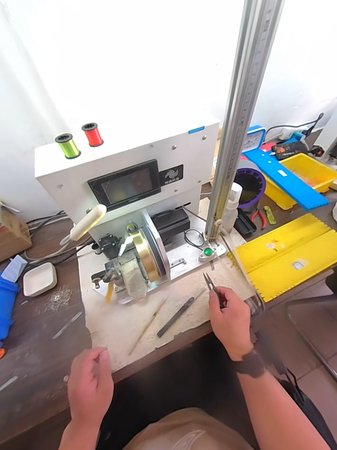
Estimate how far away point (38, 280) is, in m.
0.508
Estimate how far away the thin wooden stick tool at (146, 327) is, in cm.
43.7
